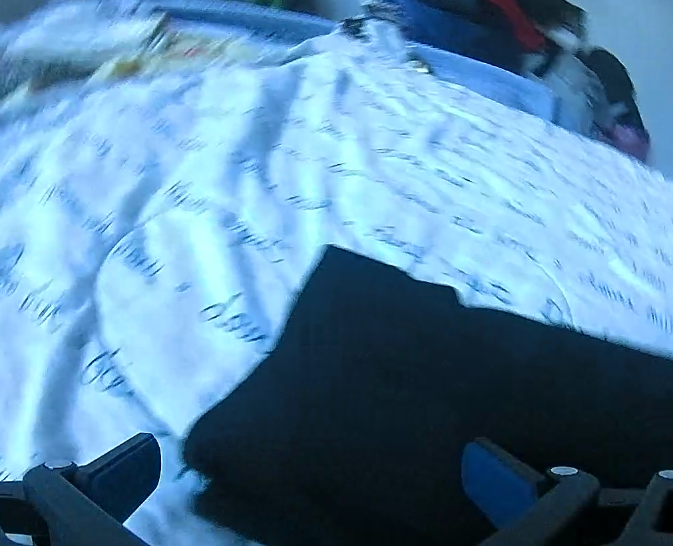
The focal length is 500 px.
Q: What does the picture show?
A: A gripper is over a dark piece of fabric lying on a white sheet printed with script-like writing, with a blurry pile of items in the background.
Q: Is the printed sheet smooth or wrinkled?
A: The printed sheet is wrinkled.
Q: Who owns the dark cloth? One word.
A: Unknown
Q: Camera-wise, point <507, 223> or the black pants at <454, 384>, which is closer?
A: The black pants at <454, 384>.
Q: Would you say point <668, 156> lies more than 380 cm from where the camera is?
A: No.
